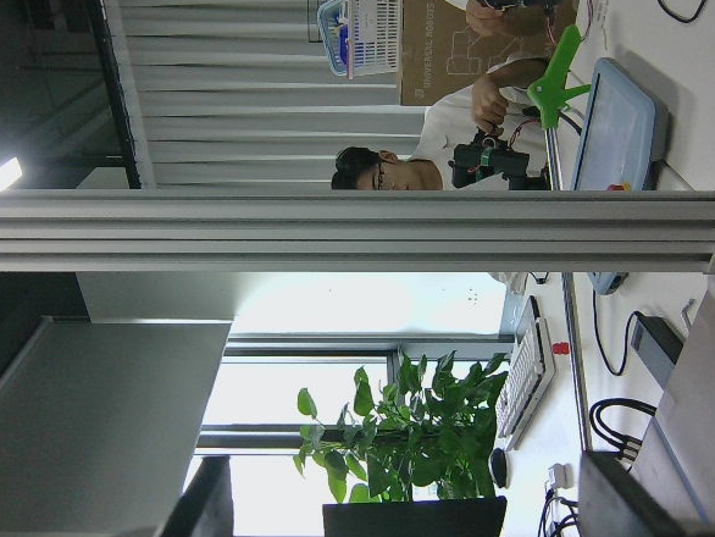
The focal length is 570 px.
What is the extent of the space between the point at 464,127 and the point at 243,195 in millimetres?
1126

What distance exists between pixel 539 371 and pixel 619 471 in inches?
42.26

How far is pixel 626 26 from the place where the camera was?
81.6 cm

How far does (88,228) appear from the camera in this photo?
436 millimetres

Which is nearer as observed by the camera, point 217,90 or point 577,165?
point 577,165

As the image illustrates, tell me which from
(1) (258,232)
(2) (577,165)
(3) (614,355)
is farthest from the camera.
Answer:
(2) (577,165)

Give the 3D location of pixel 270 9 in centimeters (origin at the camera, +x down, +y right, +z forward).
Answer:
(-144.9, -48.7, 315.0)

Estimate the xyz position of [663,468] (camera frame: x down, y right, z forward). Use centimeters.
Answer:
(20.2, 31.0, 57.5)

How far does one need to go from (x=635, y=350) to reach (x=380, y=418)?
264.8cm

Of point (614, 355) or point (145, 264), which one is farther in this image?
point (614, 355)

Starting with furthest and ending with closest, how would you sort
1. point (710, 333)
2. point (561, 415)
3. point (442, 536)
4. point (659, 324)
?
point (561, 415) > point (442, 536) > point (659, 324) > point (710, 333)

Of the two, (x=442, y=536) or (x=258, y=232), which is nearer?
(x=258, y=232)

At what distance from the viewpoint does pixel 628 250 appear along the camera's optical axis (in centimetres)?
44.3

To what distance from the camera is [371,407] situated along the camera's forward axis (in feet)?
10.522

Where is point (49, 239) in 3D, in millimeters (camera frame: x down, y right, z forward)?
(-22, -239, 441)

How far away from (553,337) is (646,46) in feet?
1.903

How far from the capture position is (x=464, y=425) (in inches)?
120.78

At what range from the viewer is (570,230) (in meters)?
0.434

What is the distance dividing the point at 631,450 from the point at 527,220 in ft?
1.479

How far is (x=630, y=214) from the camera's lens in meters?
0.427

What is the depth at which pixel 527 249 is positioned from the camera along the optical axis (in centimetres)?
44.3

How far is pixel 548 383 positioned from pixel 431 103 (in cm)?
158.9

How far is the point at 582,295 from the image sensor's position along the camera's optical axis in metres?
0.987
